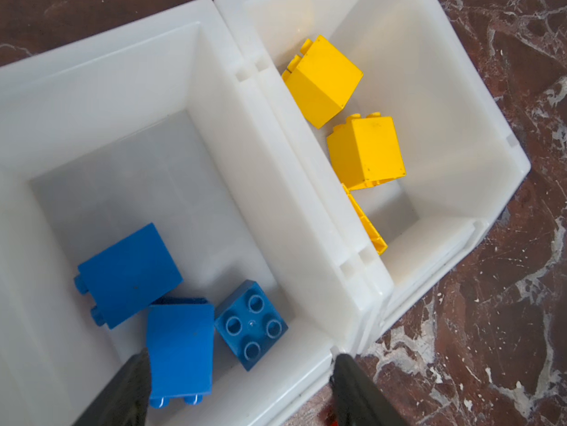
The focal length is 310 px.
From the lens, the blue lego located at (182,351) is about 5.7 in away.
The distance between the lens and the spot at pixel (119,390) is 2.9 in.
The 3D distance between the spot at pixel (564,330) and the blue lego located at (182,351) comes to 12.5 in.
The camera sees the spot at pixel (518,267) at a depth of 11.3 in.
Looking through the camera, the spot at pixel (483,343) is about 10.3 in away.
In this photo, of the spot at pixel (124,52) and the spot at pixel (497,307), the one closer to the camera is the spot at pixel (124,52).
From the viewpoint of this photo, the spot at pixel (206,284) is 7.3 in away.
